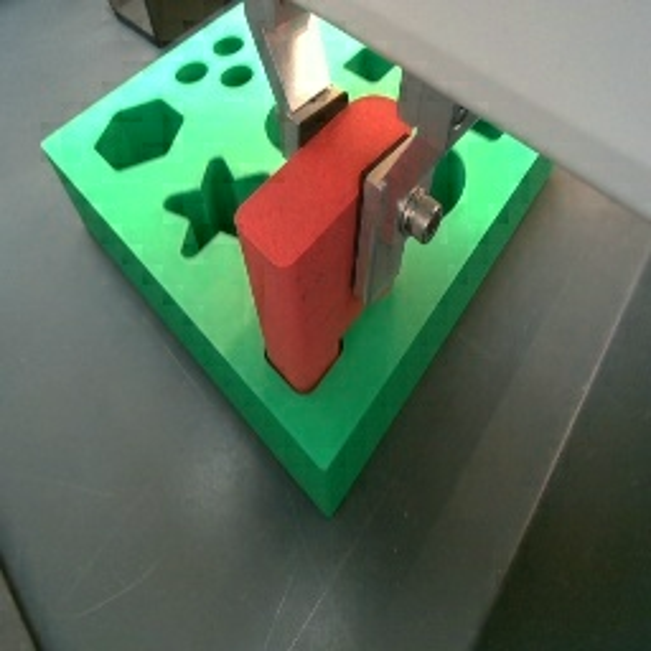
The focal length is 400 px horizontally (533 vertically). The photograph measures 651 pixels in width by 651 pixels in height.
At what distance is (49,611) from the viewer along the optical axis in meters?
0.171

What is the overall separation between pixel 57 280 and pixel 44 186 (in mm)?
81

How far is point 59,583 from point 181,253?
4.91 inches

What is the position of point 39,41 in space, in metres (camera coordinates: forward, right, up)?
(0.398, -0.281, 0.217)

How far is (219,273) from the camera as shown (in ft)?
0.609

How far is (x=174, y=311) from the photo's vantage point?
195 mm

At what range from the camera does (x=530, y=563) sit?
0.162 m

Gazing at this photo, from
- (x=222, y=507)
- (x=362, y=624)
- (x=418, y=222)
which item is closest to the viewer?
(x=418, y=222)

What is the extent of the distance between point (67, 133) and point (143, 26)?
0.198 metres

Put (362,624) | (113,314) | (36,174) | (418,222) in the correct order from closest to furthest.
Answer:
(418,222) < (362,624) < (113,314) < (36,174)

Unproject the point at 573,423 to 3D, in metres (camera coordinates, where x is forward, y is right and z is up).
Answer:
(0.195, 0.126, -0.035)

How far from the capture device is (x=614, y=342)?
212 millimetres

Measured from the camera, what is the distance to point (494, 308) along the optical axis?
0.746 ft

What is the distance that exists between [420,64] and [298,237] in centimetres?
5.1

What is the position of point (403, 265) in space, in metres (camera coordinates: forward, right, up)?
(0.185, 0.039, 0.022)

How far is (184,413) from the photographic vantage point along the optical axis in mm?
209

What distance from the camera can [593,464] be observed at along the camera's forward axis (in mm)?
169

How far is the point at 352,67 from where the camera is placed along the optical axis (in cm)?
26.8

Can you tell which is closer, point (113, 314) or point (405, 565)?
point (405, 565)

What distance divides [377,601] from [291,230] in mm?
123

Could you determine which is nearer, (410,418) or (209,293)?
(209,293)

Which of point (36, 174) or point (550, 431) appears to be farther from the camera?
point (36, 174)

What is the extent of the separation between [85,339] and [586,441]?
26.8 centimetres
